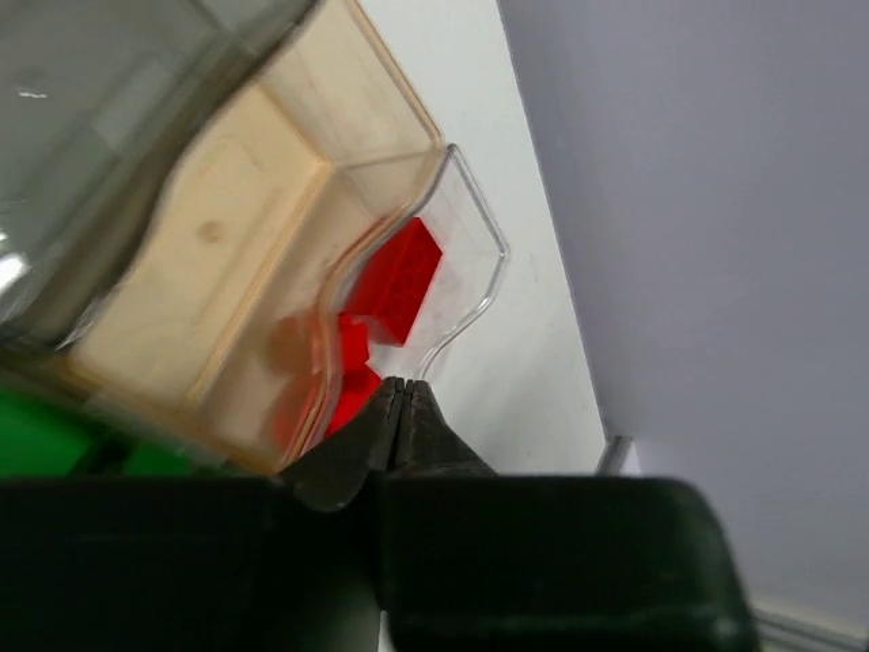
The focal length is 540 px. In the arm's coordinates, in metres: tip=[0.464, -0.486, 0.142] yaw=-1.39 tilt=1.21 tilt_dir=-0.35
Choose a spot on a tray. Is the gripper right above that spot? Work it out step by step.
Tray: pixel (272, 190)
Going straight down, the gripper lands at: (192, 381)
Gap right in the picture: about 0.033 m
Gap up in the picture: about 0.086 m
Picture right, in the arm's axes = (cos(yaw), sin(yaw)) = (cos(-1.39), sin(-1.39)) = (0.180, -0.984)
Picture up, in the arm's axes = (-sin(yaw), cos(yaw)) = (0.984, 0.180)
Move = gap right * picture right + gap up * picture up = 0.033 * (0.180, -0.984) + 0.086 * (0.984, 0.180) = (0.091, -0.017) m
New position = tip + move = (0.464, -0.486) + (0.091, -0.017) = (0.555, -0.503) m
Distance to move = sqrt(0.091^2 + (-0.017)^2) = 0.093 m
Lined up (within 0.02 m)? 0.093 >= 0.02, so no
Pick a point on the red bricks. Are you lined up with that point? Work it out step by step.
Red bricks: pixel (401, 279)
Going straight down, the gripper lands at: (192, 381)
Gap right in the picture: about 0.098 m
Gap up in the picture: about 0.051 m
Picture right, in the arm's axes = (cos(yaw), sin(yaw)) = (cos(-1.39), sin(-1.39)) = (0.180, -0.984)
Picture up, in the arm's axes = (-sin(yaw), cos(yaw)) = (0.984, 0.180)
Move = gap right * picture right + gap up * picture up = 0.098 * (0.180, -0.984) + 0.051 * (0.984, 0.180) = (0.068, -0.087) m
New position = tip + move = (0.464, -0.486) + (0.068, -0.087) = (0.532, -0.573) m
Distance to move = sqrt(0.068^2 + (-0.087)^2) = 0.110 m
Lined up (within 0.02 m)? 0.110 >= 0.02, so no
